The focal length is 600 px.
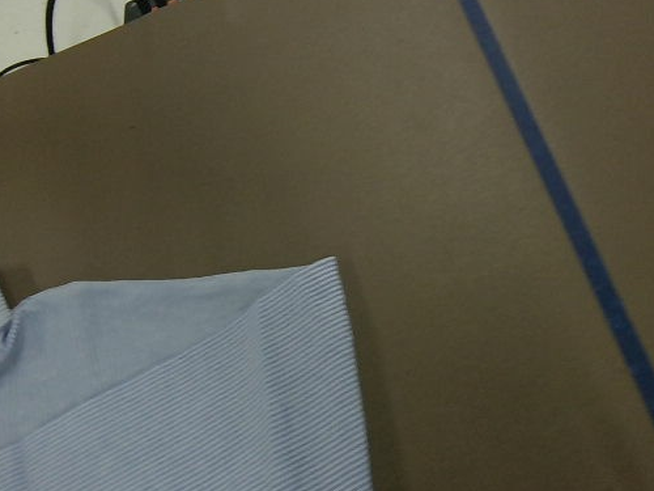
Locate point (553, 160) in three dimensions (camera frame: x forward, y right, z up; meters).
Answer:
(0.310, 0.117, 0.044)

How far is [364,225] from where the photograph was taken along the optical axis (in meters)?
0.322

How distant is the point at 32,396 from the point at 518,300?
261 mm

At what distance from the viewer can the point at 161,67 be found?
38.3 cm

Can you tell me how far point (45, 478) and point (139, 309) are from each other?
3.75 inches

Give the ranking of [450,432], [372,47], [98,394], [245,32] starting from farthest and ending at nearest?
[245,32] > [372,47] > [98,394] > [450,432]

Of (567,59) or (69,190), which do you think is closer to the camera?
(567,59)

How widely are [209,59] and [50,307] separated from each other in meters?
0.175

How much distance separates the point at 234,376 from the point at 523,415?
0.460 feet

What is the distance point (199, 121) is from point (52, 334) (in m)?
0.148

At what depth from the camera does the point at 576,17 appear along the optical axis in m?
0.332

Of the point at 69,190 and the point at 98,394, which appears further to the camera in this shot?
the point at 69,190

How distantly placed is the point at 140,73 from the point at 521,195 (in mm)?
247

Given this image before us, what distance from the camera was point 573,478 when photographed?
0.869 ft

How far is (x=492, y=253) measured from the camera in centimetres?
30.3

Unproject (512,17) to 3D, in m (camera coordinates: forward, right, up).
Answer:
(0.341, 0.105, 0.130)

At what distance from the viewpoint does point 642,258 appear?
11.27 inches

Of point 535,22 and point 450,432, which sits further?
point 535,22

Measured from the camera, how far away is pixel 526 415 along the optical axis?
0.908 ft

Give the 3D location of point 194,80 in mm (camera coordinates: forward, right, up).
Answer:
(375, -83, 103)

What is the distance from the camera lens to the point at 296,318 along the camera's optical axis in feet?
1.003

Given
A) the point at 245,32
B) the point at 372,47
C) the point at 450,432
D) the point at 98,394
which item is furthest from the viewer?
the point at 245,32

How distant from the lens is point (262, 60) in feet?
1.209
